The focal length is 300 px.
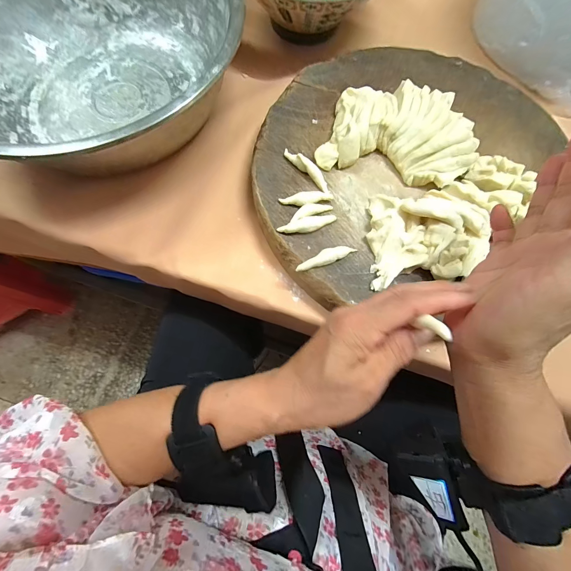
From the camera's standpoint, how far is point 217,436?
203 millimetres

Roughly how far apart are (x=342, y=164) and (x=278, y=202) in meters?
0.08

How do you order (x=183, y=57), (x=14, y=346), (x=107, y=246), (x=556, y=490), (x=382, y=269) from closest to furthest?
(x=556, y=490)
(x=382, y=269)
(x=107, y=246)
(x=183, y=57)
(x=14, y=346)

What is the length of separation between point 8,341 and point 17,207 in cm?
92.0

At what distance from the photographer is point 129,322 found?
1040 millimetres

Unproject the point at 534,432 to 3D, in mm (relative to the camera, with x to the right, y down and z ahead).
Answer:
(144, 85, 170)

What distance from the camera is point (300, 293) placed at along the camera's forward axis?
31.9 cm

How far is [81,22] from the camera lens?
411mm

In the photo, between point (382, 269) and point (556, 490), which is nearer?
point (556, 490)

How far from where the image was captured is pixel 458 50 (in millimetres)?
430

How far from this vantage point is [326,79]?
356 mm

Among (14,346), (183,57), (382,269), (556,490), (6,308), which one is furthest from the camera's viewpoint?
(14,346)

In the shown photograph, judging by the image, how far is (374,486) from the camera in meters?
0.33

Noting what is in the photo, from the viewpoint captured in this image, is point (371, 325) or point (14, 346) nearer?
point (371, 325)

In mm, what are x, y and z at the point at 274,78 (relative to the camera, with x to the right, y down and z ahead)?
(-16, -290, 416)

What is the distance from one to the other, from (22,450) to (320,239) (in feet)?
0.92

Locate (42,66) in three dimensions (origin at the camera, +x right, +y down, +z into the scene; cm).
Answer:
(-32.6, -29.3, 39.6)

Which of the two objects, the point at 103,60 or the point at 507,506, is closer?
the point at 507,506

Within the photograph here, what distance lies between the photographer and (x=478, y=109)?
1.162ft

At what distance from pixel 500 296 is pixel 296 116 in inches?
11.41

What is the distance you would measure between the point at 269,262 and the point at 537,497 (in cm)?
27.1

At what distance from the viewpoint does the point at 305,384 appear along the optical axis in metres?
0.19

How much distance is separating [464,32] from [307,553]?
0.67 meters
